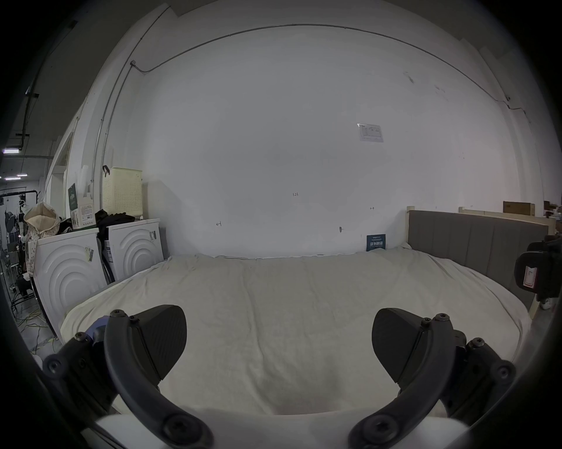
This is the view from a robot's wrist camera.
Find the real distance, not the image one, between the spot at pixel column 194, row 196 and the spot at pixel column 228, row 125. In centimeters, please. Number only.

68

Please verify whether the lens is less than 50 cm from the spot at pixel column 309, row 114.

no

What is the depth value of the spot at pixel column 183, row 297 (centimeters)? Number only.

59

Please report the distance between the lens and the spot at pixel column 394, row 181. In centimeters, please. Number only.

114

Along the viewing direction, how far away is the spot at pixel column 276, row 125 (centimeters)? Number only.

118

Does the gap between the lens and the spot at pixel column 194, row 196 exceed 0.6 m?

yes

